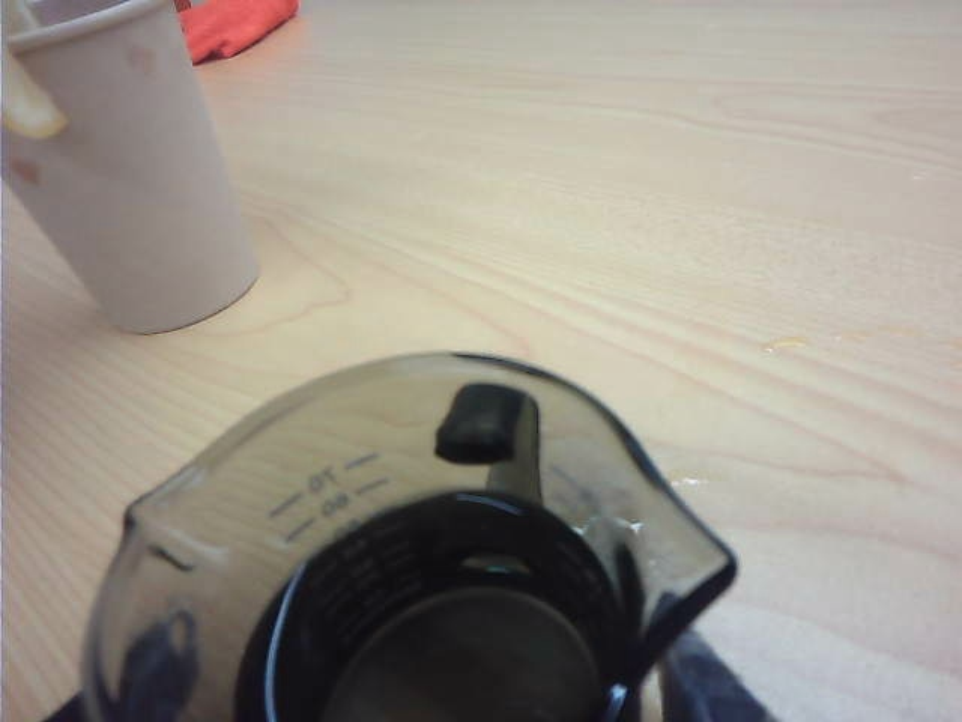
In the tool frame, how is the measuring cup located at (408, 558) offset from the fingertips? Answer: Left: 0.3in, then down: 1.1in, then forward: 1.4in
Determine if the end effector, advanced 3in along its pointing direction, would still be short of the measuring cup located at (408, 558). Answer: No
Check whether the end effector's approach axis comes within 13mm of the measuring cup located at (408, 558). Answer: No
